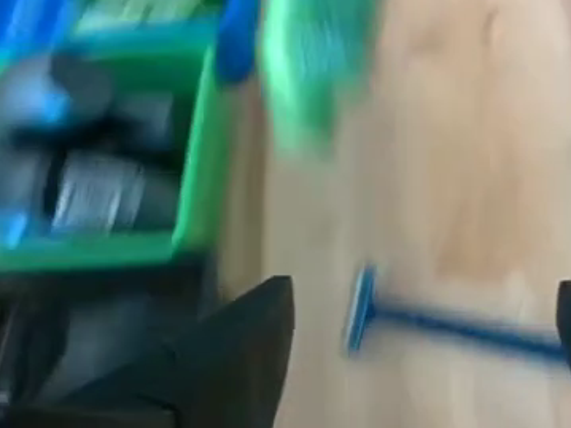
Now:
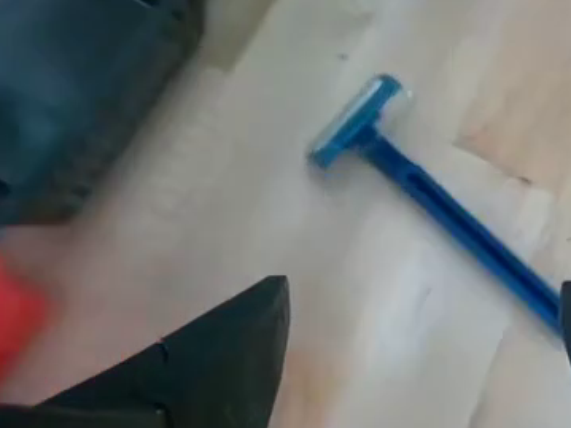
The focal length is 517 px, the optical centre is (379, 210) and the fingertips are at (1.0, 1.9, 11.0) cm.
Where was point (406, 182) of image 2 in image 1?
[417, 325]
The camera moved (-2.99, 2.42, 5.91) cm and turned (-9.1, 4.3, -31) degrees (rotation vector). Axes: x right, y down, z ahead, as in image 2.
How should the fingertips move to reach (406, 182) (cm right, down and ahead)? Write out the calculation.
In image 1: (417, 325)
Lens distortion: small
With the camera's turn undone = (417, 325) rotated by (9.1, -4.3, 31) degrees = (338, 238)
Disparity in x = 338 − 406 = -68 px
Pixels from centre = 338 − 379 = -41 px
Depth = (focal length × move right − pixels from centre × move ahead) ÷ disparity = (517 × (-2.99) − (-41) × 5.91) ÷ (-68) = (-1545.83 − (-242.31)) ÷ (-68) = -1303.52 ÷ (-68) = 19.2 cm
Right of the camera = (x − centre x) × depth ÷ focal length = (406 − 379) × 19.2 ÷ 517 = 1.0 cm
Down from the camera = (y − centre y) × depth ÷ focal length = (182 − 210) × 19.2 ÷ 517 = -1.0 cm
Offset = (right, down, depth) − fingertips = (1.0, -1.0, 19.2) − (1.0, 1.9, 11.0) = (0.0, -2.9, 8.2) cm
Would the fingertips close on that exact spot? no
